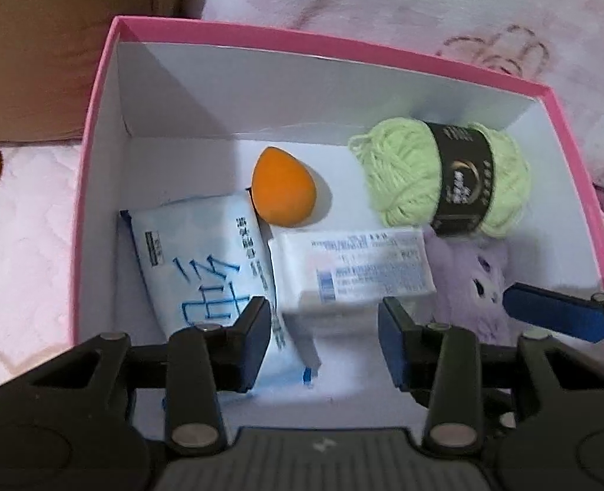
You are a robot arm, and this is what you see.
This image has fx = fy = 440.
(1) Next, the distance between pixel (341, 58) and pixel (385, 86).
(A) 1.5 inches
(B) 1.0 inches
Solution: (A) 1.5 inches
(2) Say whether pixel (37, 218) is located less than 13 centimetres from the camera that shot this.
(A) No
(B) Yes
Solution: (A) No
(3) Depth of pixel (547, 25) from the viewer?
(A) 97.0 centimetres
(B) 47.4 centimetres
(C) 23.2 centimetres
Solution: (C) 23.2 centimetres
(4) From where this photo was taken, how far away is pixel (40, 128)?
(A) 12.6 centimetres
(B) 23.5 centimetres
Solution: (B) 23.5 centimetres
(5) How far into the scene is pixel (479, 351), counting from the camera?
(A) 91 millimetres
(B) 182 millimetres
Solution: (A) 91 millimetres
